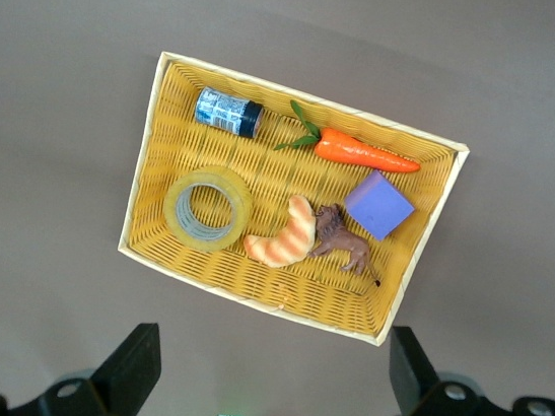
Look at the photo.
**If this image were rotated 180 degrees, which side of the tape would the gripper be on, left or right?**
left

**Which sideways error, left or right from the camera's view, does the tape have when the gripper is the reference?**
left

**Would the brown toy animal survive a crop that discards everything to the left of the gripper?**
yes

